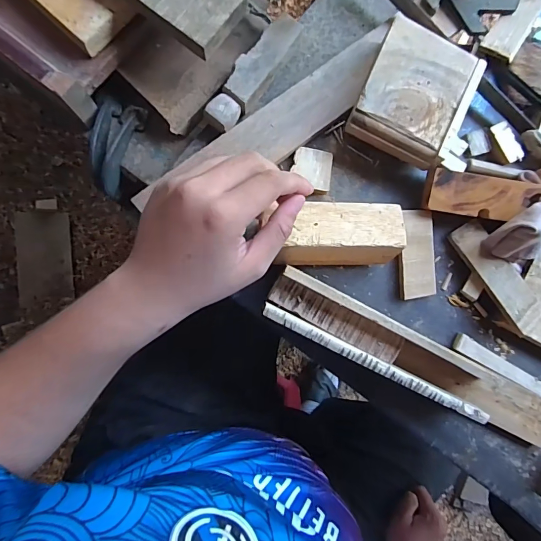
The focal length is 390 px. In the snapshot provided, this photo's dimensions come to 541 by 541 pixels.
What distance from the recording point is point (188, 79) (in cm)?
34.9

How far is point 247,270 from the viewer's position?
0.895 ft

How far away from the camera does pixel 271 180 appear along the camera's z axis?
0.26m

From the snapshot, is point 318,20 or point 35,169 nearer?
point 318,20

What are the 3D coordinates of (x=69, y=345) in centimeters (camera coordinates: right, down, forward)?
(-12.8, 4.9, 27.1)

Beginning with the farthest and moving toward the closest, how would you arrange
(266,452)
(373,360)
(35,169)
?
(35,169) > (266,452) > (373,360)

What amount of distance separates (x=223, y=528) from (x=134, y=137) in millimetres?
318

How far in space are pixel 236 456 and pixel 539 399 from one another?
308 mm

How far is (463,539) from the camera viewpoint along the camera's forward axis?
1.13 meters

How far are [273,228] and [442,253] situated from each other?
7.63 inches

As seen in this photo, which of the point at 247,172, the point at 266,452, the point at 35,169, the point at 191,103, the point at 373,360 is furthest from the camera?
the point at 35,169

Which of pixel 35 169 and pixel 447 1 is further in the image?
pixel 35 169

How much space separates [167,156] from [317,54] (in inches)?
6.82

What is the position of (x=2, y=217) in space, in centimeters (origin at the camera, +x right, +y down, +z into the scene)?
(-58.7, -11.8, 95.7)

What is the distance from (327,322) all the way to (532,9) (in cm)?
38.6

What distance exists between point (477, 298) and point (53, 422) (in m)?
0.38

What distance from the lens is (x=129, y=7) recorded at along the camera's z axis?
0.31 metres

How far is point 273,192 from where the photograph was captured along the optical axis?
25.6 centimetres

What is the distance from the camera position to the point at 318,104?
0.35m

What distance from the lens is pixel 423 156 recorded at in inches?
13.00

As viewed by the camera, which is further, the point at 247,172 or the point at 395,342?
the point at 395,342

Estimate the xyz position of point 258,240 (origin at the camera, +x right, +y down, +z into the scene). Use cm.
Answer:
(-0.6, -2.1, 27.7)

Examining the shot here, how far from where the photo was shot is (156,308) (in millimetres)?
273
